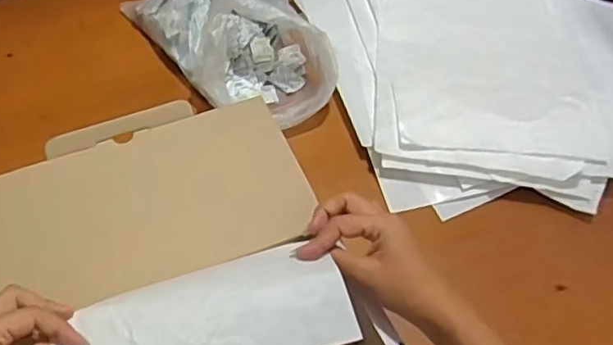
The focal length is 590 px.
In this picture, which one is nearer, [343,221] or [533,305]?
[343,221]

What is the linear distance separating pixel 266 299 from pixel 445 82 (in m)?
0.391

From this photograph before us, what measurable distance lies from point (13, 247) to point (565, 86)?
62.3 cm

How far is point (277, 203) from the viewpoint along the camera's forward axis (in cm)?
52.1

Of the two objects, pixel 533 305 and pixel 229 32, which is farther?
pixel 229 32

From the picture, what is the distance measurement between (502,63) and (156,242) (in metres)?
0.484

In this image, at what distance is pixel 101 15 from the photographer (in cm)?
74.4

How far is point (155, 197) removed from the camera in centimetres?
51.1

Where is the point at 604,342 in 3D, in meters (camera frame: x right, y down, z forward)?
(0.269, 0.156, 0.616)

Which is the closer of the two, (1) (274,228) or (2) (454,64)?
(1) (274,228)

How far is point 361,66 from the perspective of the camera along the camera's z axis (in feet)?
2.412

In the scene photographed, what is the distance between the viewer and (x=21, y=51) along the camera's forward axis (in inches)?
27.48

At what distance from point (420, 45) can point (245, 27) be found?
0.213 m

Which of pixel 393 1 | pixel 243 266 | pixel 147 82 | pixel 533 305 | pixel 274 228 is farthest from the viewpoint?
pixel 393 1

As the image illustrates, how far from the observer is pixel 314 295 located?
17.52 inches

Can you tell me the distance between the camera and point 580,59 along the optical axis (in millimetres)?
773

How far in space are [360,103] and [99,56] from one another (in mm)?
329

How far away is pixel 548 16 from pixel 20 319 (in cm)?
72.1

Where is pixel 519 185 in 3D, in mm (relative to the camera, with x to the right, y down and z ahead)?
(212, 12, 656)

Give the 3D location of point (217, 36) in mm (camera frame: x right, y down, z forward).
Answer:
(-101, -152, 643)

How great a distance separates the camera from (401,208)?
0.660 meters

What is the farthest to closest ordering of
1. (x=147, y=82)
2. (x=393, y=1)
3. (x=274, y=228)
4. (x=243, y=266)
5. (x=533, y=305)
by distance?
(x=393, y=1)
(x=147, y=82)
(x=533, y=305)
(x=274, y=228)
(x=243, y=266)

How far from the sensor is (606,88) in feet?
2.427
